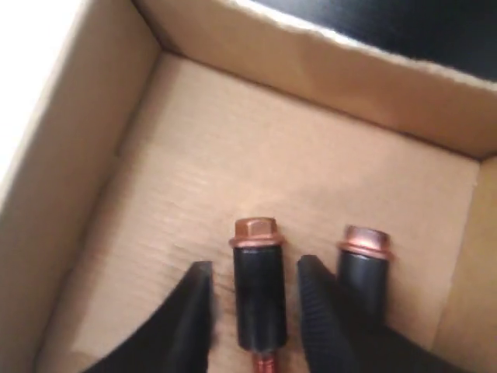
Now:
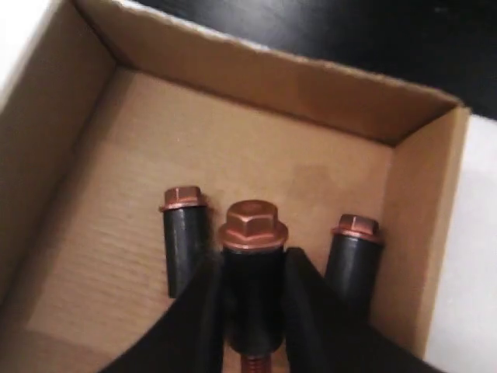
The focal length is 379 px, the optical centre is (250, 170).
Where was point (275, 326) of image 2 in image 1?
moved
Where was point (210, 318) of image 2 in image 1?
on the gripper
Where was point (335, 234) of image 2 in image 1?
moved
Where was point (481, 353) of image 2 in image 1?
out of view
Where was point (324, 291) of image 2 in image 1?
on the gripper
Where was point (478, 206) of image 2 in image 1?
out of view
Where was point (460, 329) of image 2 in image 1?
out of view
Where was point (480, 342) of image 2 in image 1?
out of view
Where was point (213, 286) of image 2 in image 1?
on the gripper
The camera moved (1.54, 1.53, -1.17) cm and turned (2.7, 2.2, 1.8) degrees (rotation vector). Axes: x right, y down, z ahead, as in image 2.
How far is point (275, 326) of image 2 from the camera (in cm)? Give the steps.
Same point in image 1: it moved, so can't triangulate
Estimated depth ~ 11.0 cm
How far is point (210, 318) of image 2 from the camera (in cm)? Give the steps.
Same point in image 1: it moves with the camera, so can't triangulate
Estimated depth ~ 9.1 cm
